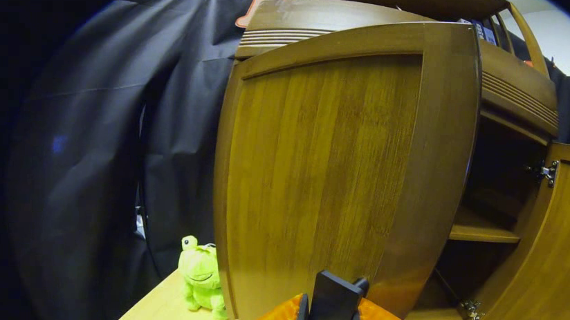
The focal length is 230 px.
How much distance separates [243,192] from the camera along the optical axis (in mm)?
171

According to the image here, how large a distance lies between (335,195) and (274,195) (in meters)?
0.05

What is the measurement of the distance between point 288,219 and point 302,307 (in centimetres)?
6.3

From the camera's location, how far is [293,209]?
0.13 m

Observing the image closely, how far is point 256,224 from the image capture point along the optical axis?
0.16m

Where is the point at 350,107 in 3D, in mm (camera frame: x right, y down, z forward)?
(33, -33, 111)

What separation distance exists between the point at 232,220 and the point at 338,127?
0.418 feet

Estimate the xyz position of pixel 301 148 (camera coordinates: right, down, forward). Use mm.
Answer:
(10, -8, 132)

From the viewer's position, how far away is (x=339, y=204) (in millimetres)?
112

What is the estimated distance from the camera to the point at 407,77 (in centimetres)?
8.9

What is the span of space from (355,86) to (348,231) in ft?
0.29

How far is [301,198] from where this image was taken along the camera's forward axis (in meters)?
0.13

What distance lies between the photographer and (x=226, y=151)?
18.5 centimetres

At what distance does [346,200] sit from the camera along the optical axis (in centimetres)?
11.0

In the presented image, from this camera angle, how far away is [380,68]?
0.324ft

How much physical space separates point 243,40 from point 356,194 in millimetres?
179

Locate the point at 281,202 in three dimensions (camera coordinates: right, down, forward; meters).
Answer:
(-0.003, 0.031, 0.142)

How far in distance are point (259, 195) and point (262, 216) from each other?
0.02 metres
